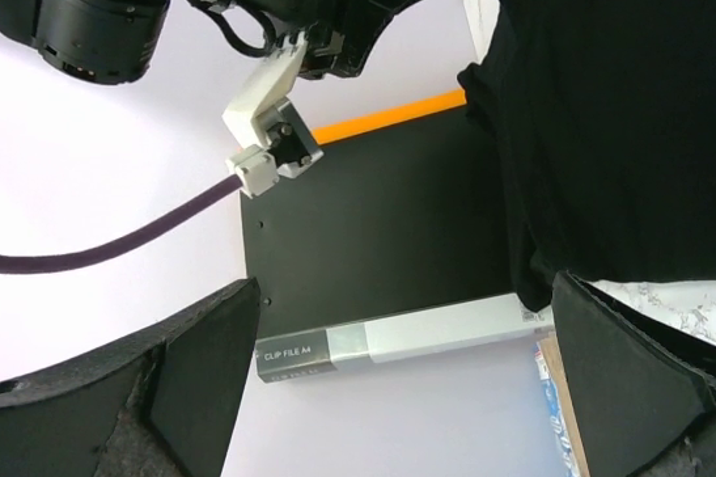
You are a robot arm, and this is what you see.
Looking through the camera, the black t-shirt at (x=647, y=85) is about 19.9 centimetres away.
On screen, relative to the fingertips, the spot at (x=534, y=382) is lower.
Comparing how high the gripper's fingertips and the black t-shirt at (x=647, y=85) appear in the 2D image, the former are lower.
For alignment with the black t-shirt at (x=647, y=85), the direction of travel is right.
